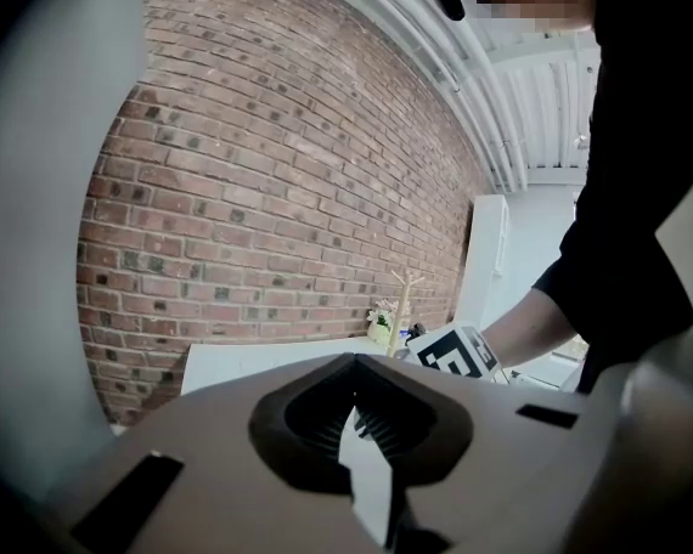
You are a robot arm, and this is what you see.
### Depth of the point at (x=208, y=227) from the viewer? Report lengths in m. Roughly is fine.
About 0.44 m.

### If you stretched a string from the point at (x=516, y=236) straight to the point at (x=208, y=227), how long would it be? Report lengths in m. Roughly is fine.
About 3.00 m.

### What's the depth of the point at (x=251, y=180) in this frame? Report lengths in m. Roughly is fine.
About 0.48 m.

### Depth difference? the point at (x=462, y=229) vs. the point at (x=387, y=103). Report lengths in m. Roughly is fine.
About 0.73 m.

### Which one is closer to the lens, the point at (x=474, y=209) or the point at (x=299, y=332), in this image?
The point at (x=299, y=332).

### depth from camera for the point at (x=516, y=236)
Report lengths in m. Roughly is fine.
About 1.84 m.

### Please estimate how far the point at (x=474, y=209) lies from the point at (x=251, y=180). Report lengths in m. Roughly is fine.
About 1.74 m.

